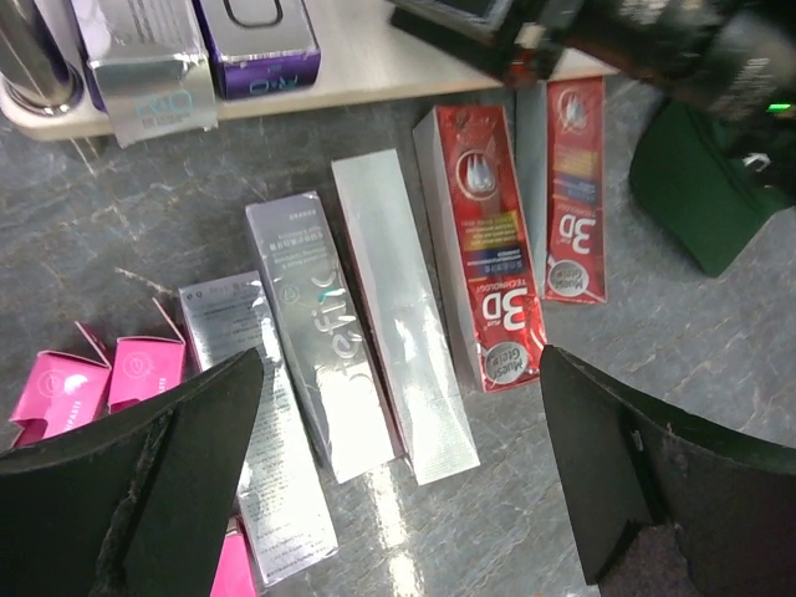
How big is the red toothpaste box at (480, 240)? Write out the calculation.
True size ≈ 19.3 cm
Edge pixels: (456, 107), (507, 388)
Apparent size = √((507 - 456)² + (388 - 107)²) = 286 px
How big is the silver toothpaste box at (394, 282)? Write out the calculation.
True size ≈ 19.1 cm
Edge pixels: (361, 157), (447, 475)
Apparent size = √((447 - 361)² + (475 - 157)²) = 329 px
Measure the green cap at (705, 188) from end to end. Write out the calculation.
True size ≈ 14.3 cm
Edge pixels: (648, 129), (752, 237)
Apparent size = √((752 - 648)² + (237 - 129)²) = 150 px
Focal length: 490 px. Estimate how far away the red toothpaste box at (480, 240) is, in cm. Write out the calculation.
Depth = focal length · true size / apparent size = 490 · 19.3 / 286 = 33.1 cm
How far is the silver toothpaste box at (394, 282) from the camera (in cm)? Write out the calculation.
Depth = focal length · true size / apparent size = 490 · 19.1 / 329 = 28.4 cm
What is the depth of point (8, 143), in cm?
27.1
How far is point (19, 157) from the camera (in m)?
0.272
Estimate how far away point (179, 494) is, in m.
0.096
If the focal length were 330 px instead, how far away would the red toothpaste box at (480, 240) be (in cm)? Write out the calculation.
Depth = focal length · true size / apparent size = 330 · 19.3 / 286 = 22.3 cm
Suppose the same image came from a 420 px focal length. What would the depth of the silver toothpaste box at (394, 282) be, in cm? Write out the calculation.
Depth = focal length · true size / apparent size = 420 · 19.1 / 329 = 24.4 cm
